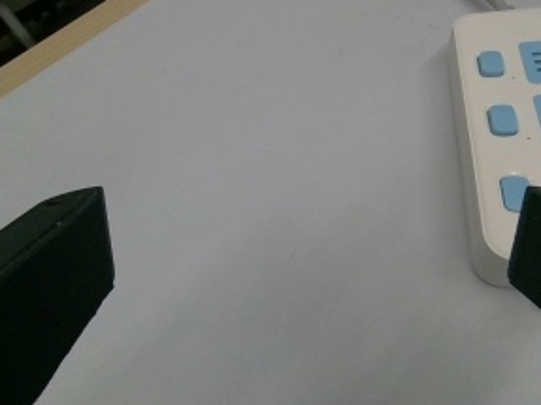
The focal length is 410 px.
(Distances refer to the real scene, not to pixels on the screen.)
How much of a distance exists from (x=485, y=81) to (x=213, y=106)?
174 mm

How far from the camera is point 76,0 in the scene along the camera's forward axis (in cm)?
167.3

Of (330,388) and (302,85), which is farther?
(302,85)

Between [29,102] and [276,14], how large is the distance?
0.222 m

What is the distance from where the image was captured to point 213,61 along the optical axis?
32.3 centimetres

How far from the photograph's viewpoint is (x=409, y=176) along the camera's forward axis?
22.5cm

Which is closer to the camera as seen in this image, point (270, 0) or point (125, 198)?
point (125, 198)

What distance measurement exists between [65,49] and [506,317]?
0.448m

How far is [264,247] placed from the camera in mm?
221

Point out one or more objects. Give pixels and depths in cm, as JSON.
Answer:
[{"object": "small blue switches", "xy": [491, 61], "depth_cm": 21.2}]

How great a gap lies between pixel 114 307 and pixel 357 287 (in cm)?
12.8

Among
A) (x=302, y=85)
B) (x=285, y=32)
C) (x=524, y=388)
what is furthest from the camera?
(x=285, y=32)

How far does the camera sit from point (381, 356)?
17.8cm

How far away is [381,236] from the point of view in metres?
0.209

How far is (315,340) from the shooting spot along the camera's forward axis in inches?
7.41

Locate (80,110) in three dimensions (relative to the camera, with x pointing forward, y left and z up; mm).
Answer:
(327, 151, 73)

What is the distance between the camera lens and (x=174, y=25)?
0.365 metres

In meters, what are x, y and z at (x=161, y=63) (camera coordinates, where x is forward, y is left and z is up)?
(0.338, 0.090, 0.115)
